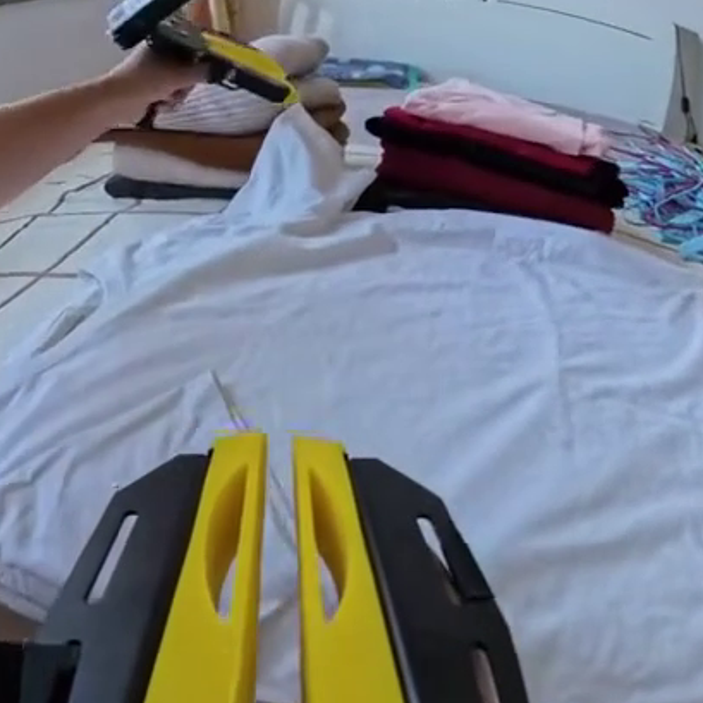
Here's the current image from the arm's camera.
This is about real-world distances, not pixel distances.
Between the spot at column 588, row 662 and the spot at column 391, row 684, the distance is 272 mm.
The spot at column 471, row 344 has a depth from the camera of 440 mm.
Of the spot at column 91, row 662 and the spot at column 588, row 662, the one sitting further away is the spot at column 588, row 662.
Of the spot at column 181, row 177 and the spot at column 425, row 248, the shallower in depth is the spot at column 425, row 248.
